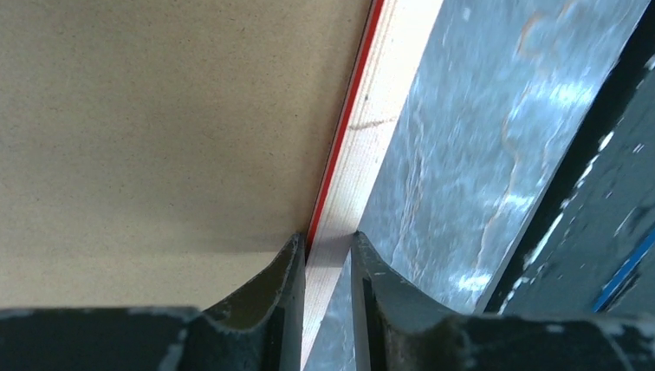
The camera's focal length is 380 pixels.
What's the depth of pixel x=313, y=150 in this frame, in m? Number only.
0.129

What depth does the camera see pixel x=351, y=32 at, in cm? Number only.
11.1

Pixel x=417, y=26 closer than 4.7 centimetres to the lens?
No.

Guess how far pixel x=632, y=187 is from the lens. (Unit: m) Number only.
0.169

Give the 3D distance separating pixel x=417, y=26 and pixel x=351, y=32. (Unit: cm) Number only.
1.9

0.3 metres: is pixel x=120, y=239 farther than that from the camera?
No.

